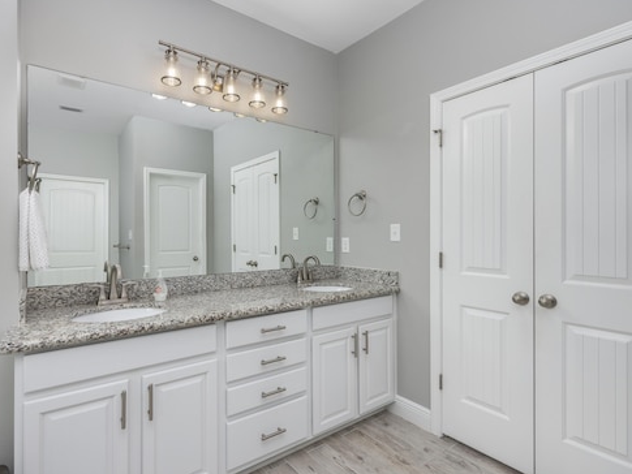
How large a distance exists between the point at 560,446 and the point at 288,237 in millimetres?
1916

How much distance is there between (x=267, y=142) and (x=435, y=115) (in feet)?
3.72

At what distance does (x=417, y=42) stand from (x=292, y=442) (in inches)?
103

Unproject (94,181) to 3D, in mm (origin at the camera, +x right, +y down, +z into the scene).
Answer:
(-1200, -299, 1671)

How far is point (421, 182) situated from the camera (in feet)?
7.54

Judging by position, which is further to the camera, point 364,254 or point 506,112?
point 364,254

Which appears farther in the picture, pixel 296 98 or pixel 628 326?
pixel 296 98

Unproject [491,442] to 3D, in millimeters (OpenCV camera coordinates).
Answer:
(961, 1147, 1969)

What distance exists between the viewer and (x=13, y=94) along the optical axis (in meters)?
1.24

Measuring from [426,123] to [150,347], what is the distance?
2.08m

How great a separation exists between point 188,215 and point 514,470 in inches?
92.1

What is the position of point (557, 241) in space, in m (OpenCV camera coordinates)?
(1.14, 0.02, 1.76)

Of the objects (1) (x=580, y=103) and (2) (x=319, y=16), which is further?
(2) (x=319, y=16)

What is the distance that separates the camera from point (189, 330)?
1.42 m

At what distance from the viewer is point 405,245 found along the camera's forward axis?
2.39 m

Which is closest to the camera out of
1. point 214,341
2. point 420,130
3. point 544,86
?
point 214,341

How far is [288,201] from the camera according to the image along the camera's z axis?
8.56 feet

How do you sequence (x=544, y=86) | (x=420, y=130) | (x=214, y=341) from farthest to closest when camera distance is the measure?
(x=420, y=130) → (x=544, y=86) → (x=214, y=341)

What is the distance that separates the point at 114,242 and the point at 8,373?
76 cm

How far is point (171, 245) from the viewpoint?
6.54ft

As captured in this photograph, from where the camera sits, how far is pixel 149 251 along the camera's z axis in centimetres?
188

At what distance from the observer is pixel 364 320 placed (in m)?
2.21

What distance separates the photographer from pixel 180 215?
2.05 metres
